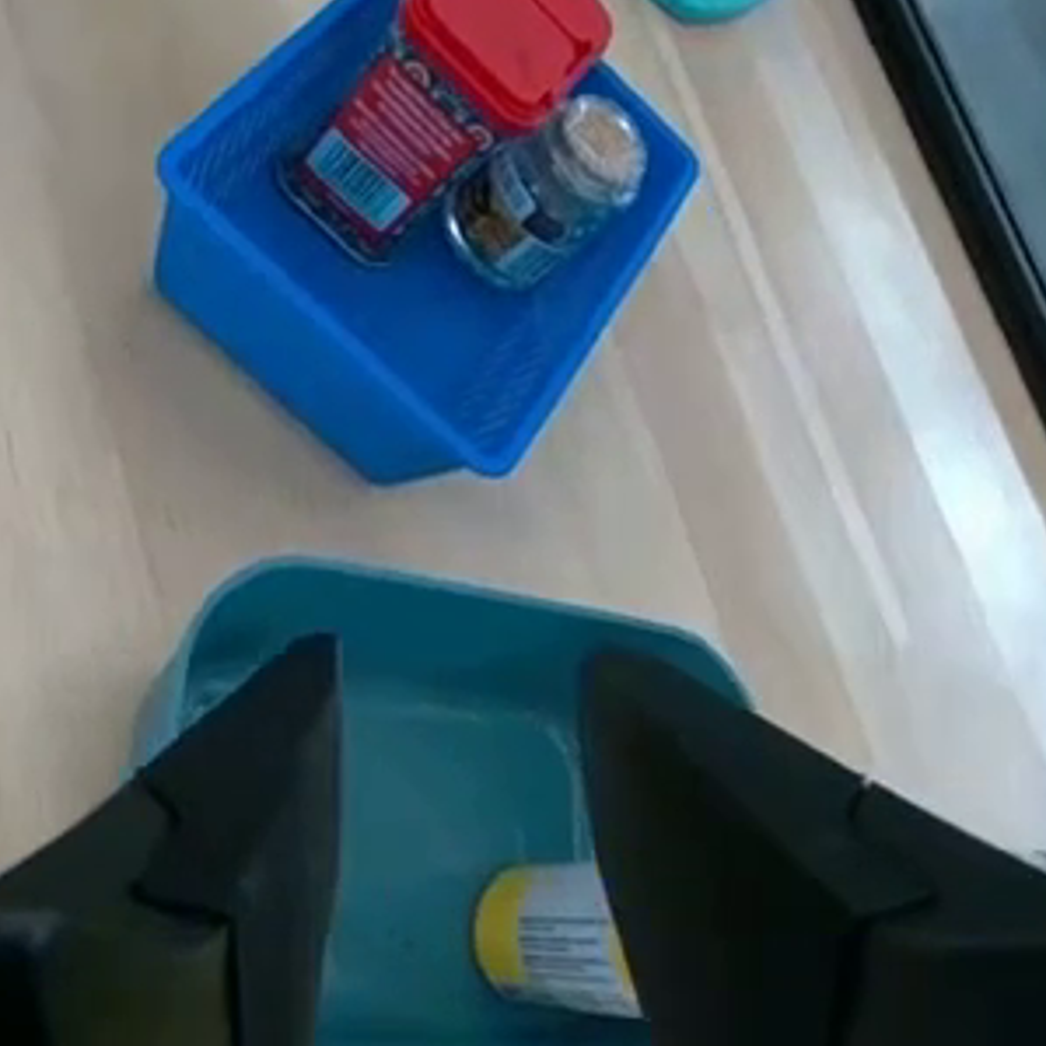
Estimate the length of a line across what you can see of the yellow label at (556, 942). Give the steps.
Actual size: about 3.2 cm
Opposite edges: (556, 865), (556, 1005)
Size in pixels = 1005 - 865 = 140 px
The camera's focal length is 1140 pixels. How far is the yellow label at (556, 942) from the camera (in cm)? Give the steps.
Distance = focal length * actual size / size in pixels = 1140 * 3.2 / 140 = 26.1 cm
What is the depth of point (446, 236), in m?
0.369
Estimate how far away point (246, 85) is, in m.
0.281
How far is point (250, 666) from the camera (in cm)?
27.7
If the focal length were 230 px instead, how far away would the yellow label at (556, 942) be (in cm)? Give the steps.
Distance = focal length * actual size / size in pixels = 230 * 3.2 / 140 = 5.3 cm
